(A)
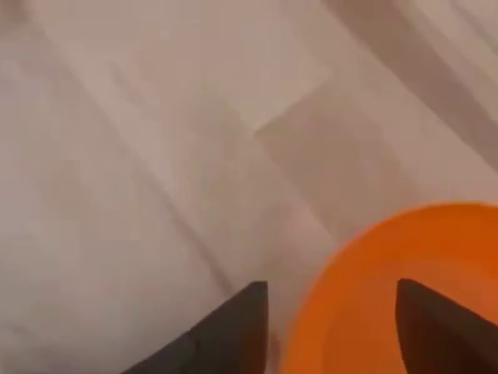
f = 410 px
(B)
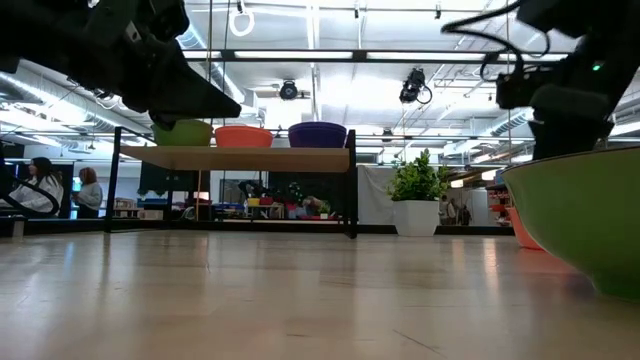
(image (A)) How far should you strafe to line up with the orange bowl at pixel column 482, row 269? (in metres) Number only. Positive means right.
0.069

